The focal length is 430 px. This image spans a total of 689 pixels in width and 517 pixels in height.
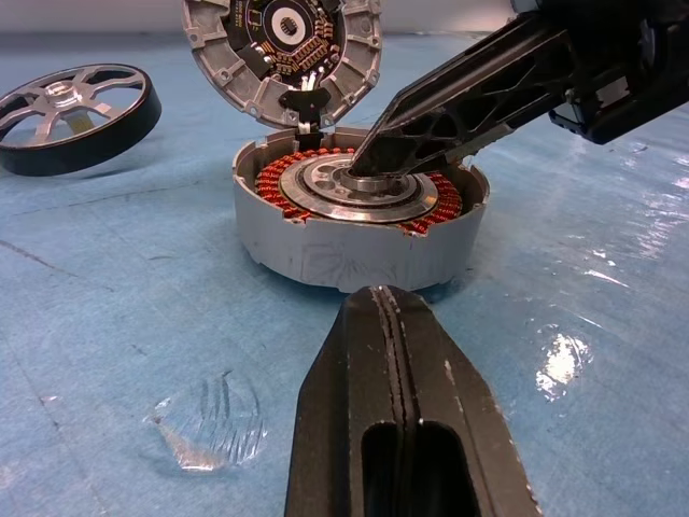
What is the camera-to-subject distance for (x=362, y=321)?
0.079 meters

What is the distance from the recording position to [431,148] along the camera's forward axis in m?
0.137

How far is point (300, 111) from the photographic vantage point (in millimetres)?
181

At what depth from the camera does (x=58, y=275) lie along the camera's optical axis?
5.68 inches

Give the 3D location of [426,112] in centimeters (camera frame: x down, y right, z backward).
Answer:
(-4.6, 2.5, -12.8)

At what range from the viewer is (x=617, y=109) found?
12.2 centimetres

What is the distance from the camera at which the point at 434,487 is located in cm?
6.0

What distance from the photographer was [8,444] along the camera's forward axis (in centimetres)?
9.4

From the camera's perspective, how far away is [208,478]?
0.093 m

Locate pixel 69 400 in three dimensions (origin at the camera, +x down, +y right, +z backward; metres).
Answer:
(0.035, -0.070, -0.106)

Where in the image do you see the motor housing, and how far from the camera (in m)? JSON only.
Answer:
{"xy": [323, 241], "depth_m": 0.130}

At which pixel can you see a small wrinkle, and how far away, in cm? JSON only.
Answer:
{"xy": [204, 420], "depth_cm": 10.4}

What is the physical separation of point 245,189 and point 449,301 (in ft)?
0.273

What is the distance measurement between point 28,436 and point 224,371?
0.046 m

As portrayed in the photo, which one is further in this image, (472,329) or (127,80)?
(127,80)

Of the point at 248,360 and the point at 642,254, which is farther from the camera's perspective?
the point at 642,254

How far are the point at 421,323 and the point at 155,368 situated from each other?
0.257 feet

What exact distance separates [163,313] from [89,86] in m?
0.160
